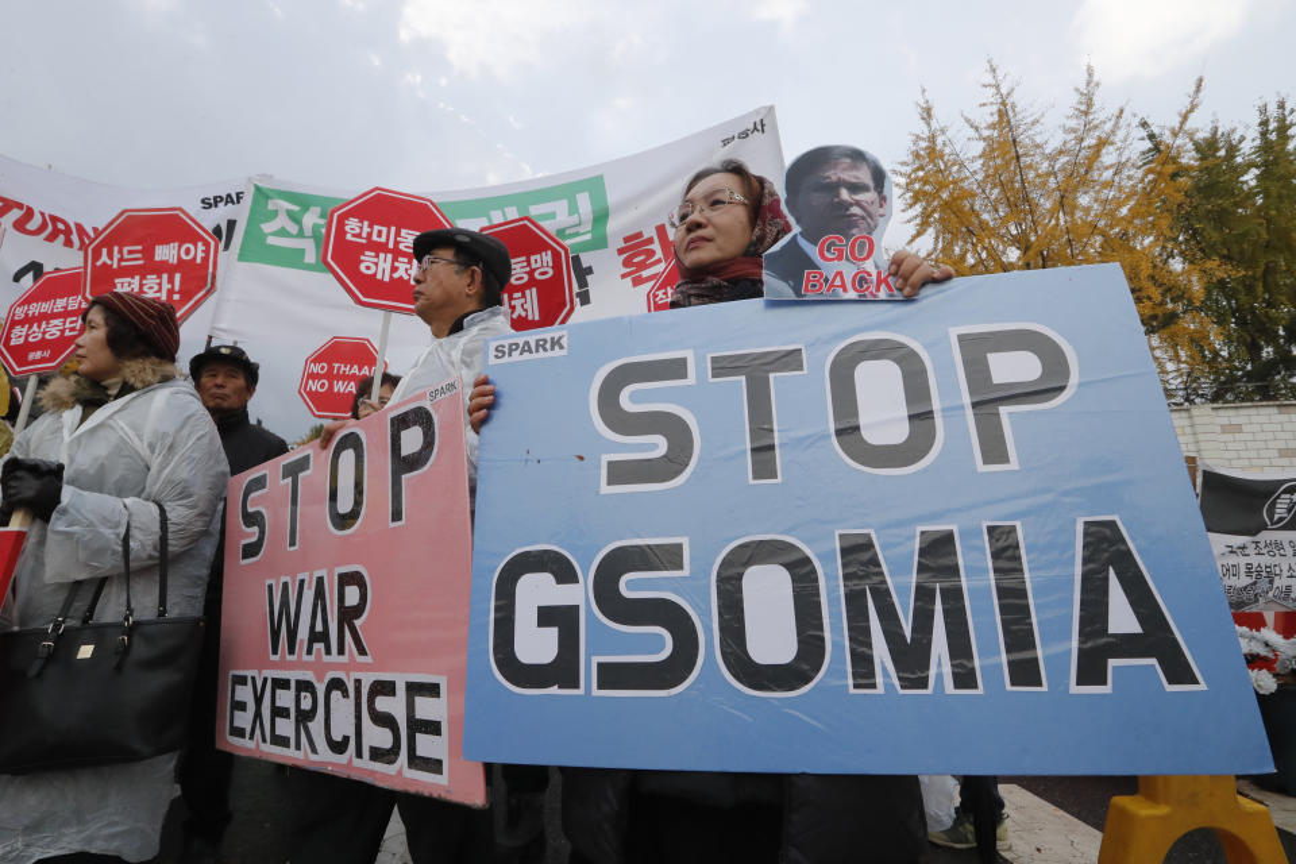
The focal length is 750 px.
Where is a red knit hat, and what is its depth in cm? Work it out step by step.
Pixel: (146, 320)
Endpoints: (107, 293), (178, 344)
Size in pixels = sqrt((178 - 107)**2 + (344 - 293)**2) = 87 px
Real size ~ 20.5 cm
Depth = focal length * real size / size in pixels = 750 * 20.5 / 87 = 176.7 cm
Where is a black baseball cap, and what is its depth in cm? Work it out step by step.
Pixel: (470, 246)
Endpoints: (419, 235), (512, 262)
Size in pixels = sqrt((512 - 419)**2 + (262 - 235)**2) = 97 px
Real size ~ 23.1 cm
Depth = focal length * real size / size in pixels = 750 * 23.1 / 97 = 178.6 cm
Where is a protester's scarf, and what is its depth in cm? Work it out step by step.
Pixel: (739, 266)
Endpoints: (687, 305), (782, 201)
Size in pixels = sqrt((782 - 687)**2 + (305 - 201)**2) = 141 px
Real size ~ 28.6 cm
Depth = focal length * real size / size in pixels = 750 * 28.6 / 141 = 152.1 cm
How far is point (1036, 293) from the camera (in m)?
1.183
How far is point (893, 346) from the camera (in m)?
1.200
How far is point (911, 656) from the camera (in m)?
1.063
